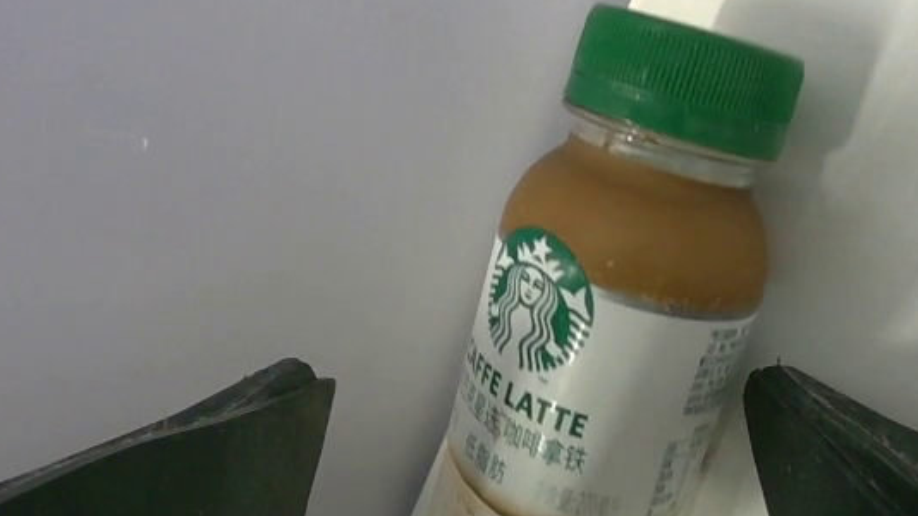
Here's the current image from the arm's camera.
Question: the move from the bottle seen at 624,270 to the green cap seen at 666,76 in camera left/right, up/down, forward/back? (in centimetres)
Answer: 0.6 cm right; 2.7 cm up; 0.3 cm back

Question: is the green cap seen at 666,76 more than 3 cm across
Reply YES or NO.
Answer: NO

